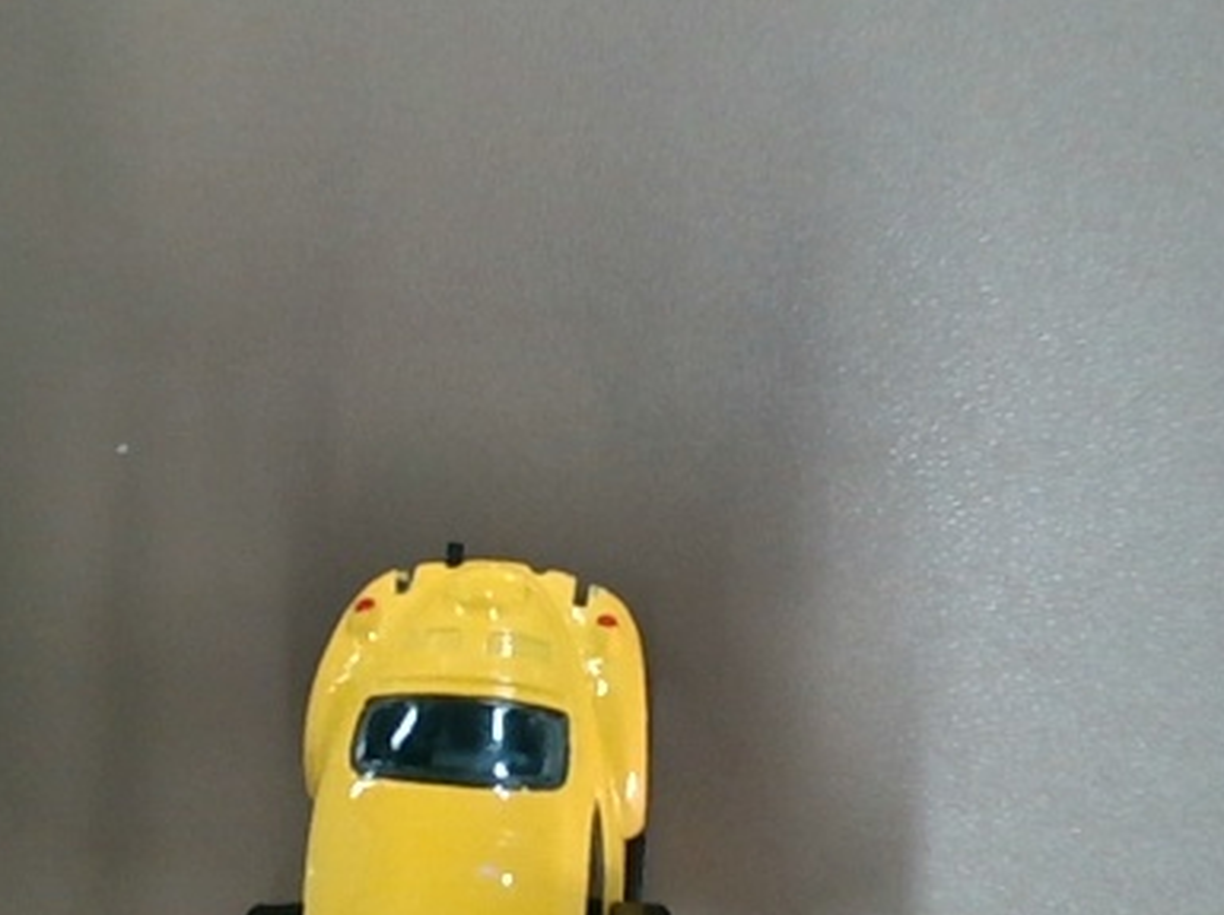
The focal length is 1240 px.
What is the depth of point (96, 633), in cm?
18.4
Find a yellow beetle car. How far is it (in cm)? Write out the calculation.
Pixel: (475, 732)
Endpoints: (306, 896), (605, 914)
Apparent size = √((605 - 306)² + (914 - 896)²) = 300 px
Real size ≈ 3.5 cm
Depth = focal length · real size / apparent size = 1240 · 3.5 / 300 = 14.5 cm
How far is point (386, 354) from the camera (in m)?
0.18
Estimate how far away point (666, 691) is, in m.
0.17
